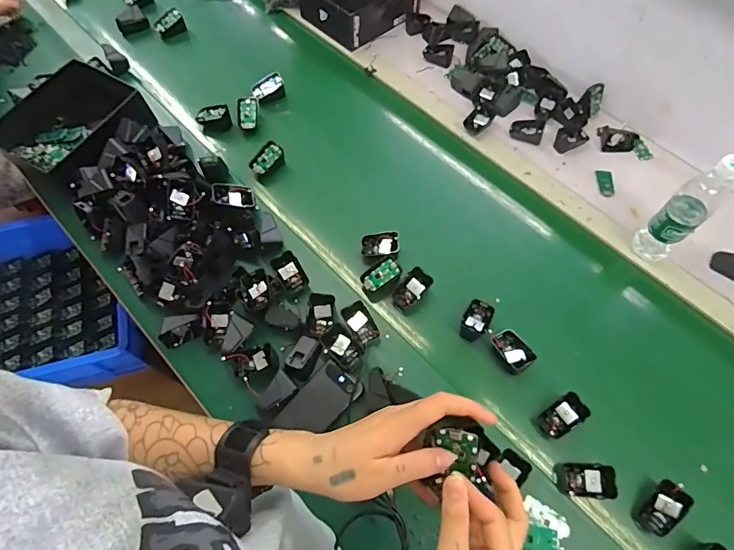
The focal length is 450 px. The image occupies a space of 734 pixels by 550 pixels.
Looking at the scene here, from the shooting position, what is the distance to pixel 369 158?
37.70 inches

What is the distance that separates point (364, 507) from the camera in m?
0.59

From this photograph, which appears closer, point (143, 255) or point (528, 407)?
point (528, 407)

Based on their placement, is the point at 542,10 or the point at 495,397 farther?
the point at 542,10

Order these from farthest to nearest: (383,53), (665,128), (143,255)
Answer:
(383,53)
(665,128)
(143,255)

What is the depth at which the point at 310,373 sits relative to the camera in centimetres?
71.7

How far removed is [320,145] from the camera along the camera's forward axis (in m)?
0.96

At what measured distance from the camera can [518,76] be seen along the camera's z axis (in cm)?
98.9

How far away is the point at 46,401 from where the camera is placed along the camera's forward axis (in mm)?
312

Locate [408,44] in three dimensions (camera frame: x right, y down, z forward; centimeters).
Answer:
(10.1, -56.1, 108.4)

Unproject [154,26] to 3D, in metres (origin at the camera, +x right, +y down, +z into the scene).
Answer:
(-0.523, -0.614, 1.124)

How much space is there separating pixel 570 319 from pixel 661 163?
1.311 ft

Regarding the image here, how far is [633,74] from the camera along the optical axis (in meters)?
0.92

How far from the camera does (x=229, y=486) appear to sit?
0.35 m

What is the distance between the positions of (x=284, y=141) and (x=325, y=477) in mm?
774

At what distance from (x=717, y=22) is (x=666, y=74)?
0.359 feet

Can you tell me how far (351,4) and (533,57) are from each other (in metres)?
0.43

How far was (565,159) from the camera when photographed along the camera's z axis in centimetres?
90.9

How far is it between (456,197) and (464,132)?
138 millimetres

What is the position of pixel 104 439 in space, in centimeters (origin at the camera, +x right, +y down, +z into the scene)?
(-20.0, 12.5, 34.8)

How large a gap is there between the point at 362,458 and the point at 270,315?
1.415ft

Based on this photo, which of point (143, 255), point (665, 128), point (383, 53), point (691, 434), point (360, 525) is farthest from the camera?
point (383, 53)

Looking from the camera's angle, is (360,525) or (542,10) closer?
(360,525)
